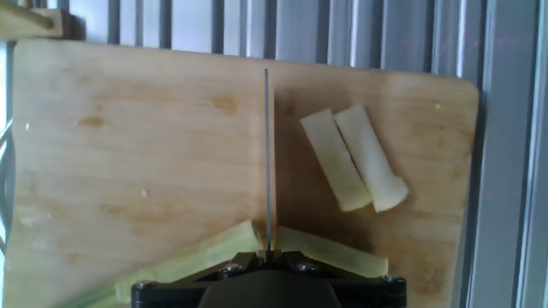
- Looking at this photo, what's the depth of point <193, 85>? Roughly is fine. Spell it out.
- Two hundred eighty-eight millimetres
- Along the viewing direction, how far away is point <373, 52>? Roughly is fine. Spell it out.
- Two hundred eighty-five millimetres
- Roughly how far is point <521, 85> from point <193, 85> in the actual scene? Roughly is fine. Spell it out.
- Two hundred forty millimetres
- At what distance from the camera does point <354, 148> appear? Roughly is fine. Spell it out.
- Two hundred seventy-four millimetres
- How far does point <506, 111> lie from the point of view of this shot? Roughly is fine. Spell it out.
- Two hundred eighty-four millimetres
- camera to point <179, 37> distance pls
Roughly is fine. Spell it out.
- Two hundred ninety millimetres
